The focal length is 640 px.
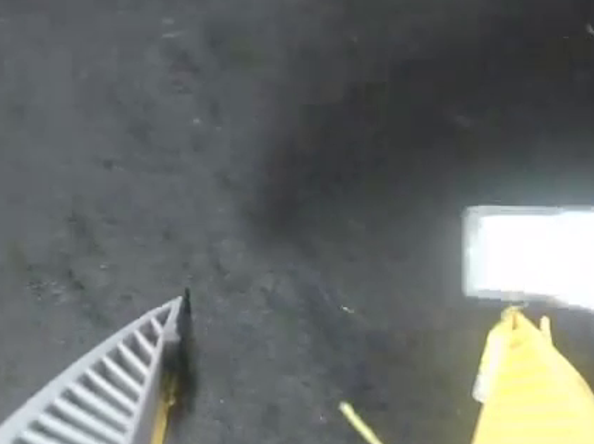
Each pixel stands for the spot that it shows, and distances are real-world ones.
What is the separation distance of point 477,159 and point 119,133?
83 mm

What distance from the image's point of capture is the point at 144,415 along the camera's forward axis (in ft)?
0.33

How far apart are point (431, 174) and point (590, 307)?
0.04 meters

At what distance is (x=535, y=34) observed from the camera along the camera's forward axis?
12.3 centimetres

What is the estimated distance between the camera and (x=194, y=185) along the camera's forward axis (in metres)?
0.15

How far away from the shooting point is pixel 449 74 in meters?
0.13

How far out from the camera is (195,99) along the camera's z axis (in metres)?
0.15

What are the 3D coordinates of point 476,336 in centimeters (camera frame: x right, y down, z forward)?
(3.9, 2.5, 14.3)

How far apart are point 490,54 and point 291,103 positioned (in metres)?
0.04

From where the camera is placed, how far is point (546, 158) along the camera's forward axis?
5.08 inches

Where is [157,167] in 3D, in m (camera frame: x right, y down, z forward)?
(-0.034, -0.013, 0.153)

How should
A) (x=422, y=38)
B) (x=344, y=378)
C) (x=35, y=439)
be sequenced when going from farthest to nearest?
1. (x=344, y=378)
2. (x=422, y=38)
3. (x=35, y=439)

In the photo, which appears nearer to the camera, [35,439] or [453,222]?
[35,439]

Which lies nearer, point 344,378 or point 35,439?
point 35,439

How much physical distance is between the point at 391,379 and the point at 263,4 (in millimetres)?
89

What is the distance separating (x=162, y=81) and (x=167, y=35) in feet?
0.03

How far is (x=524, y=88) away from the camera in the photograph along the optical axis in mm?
126

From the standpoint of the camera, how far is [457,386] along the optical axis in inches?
5.80

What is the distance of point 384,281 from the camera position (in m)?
0.14

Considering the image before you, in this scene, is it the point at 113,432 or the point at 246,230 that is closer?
the point at 113,432

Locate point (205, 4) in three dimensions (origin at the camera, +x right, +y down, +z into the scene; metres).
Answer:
(-0.020, -0.047, 0.139)

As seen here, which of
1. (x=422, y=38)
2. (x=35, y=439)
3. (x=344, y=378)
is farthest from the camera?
(x=344, y=378)

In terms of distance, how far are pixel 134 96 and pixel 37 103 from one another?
2.8 centimetres
